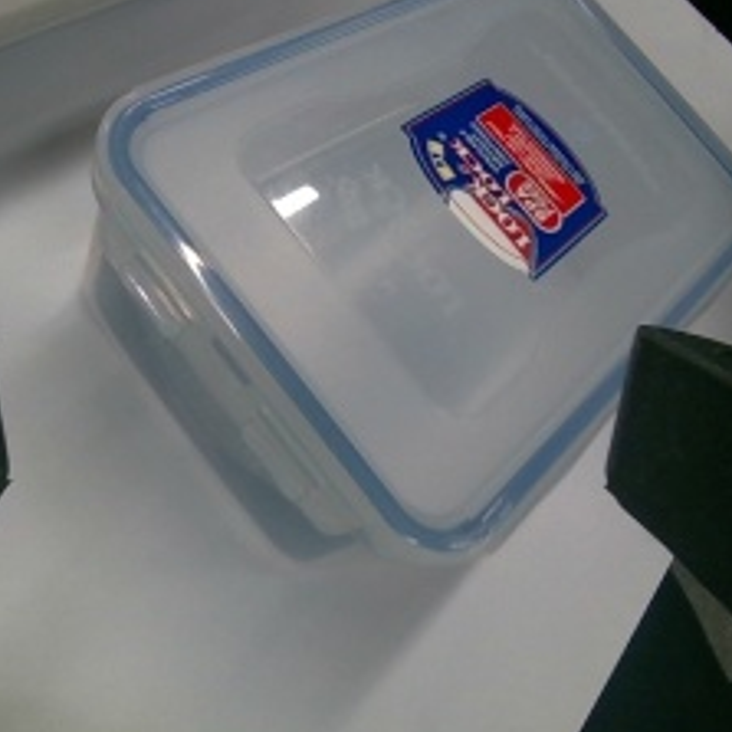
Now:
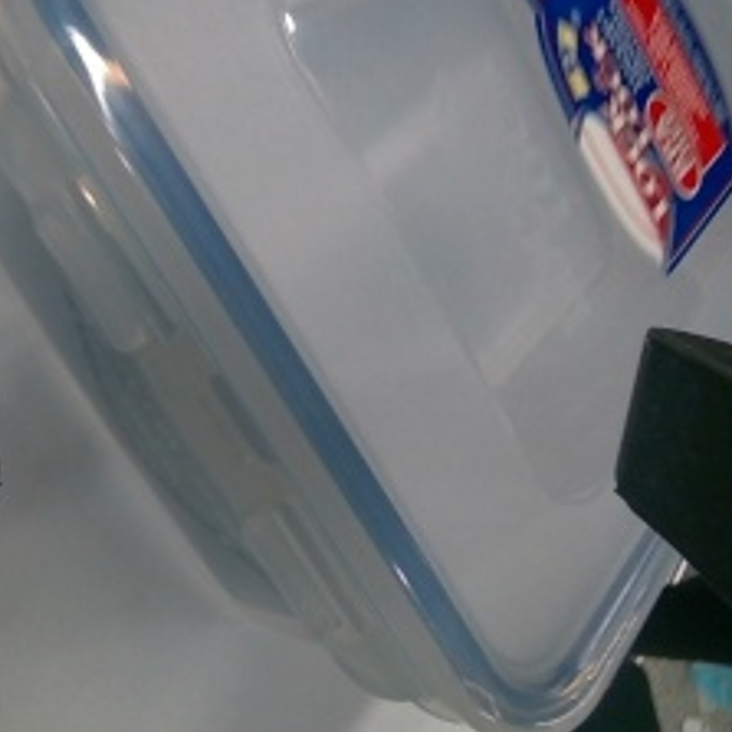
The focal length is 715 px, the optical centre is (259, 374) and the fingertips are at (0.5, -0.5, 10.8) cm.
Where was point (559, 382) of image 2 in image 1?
[447, 345]
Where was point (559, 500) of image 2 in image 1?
[457, 415]
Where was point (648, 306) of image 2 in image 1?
[522, 299]
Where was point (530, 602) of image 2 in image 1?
[438, 478]
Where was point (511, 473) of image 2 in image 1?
[414, 398]
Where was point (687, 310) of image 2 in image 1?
[560, 302]
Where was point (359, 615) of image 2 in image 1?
[315, 478]
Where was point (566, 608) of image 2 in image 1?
[470, 486]
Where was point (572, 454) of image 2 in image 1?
[464, 387]
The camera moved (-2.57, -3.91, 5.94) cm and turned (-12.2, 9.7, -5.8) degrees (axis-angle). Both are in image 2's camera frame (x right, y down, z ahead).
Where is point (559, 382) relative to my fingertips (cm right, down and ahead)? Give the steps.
In image 1: (447, 345)
Lens distortion: small
Without the rotation = (447, 345) rotated by (12.2, -9.7, 5.8) degrees = (335, 205)
Shift in x = 335 - 559 = -224 px
Pixels from centre = 335 - 259 = 76 px
Depth = (focal length * move right - pixels from centre * move ahead) / shift = (715 * (-2.57) - 76 * 5.94) / (-224) = (-1837.55 - 451.44) / (-224) = -2288.99 / (-224) = 10.2 cm
Right of the camera = (x - centre x) * depth / focal length = (559 - 259) * 10.2 / 715 = 4.3 cm
Down from the camera = (y - centre y) * depth / focal length = (382 - 374) * 10.2 / 715 = 0.1 cm
From the fingertips = (right, down, depth) - fingertips = (4.3, 0.1, 10.2) - (0.5, -0.5, 10.8) = (3.8, 0.6, -0.6) cm
Between the fingers? maybe
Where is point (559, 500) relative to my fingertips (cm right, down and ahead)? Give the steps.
In image 1: (457, 415)
Lens distortion: small
Without the rotation = (457, 415) rotated by (12.2, -9.7, 5.8) degrees = (335, 276)
Shift in x = 335 - 559 = -224 px
Pixels from centre = 335 - 259 = 76 px
Depth = (focal length * move right - pixels from centre * move ahead) / shift = (715 * (-2.57) - 76 * 5.94) / (-224) = (-1837.55 - 451.44) / (-224) = -2288.99 / (-224) = 10.2 cm
Right of the camera = (x - centre x) * depth / focal length = (559 - 259) * 10.2 / 715 = 4.3 cm
Down from the camera = (y - centre y) * depth / focal length = (500 - 374) * 10.2 / 715 = 1.8 cm
From the fingertips = (right, down, depth) - fingertips = (4.3, 1.8, 10.2) - (0.5, -0.5, 10.8) = (3.8, 2.3, -0.6) cm
Between the fingers? no
